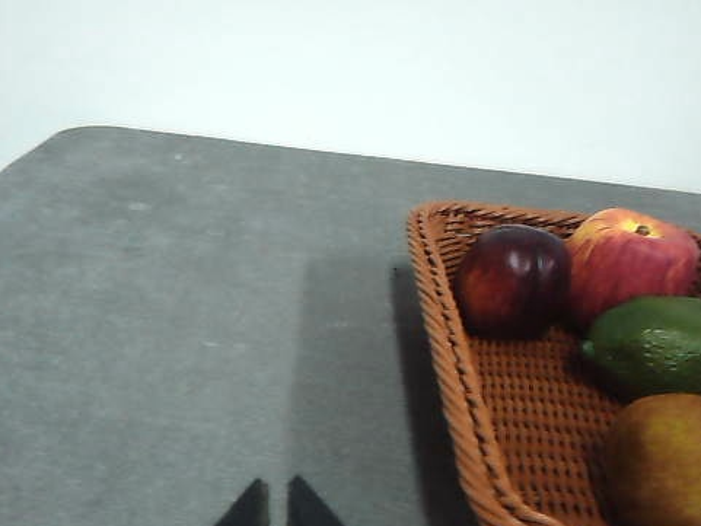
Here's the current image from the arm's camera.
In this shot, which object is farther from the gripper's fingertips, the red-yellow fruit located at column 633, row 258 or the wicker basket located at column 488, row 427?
red-yellow fruit

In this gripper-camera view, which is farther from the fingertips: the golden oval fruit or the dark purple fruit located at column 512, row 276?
dark purple fruit

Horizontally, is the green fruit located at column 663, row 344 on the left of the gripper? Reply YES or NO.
NO

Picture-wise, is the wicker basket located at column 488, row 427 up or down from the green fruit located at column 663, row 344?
down

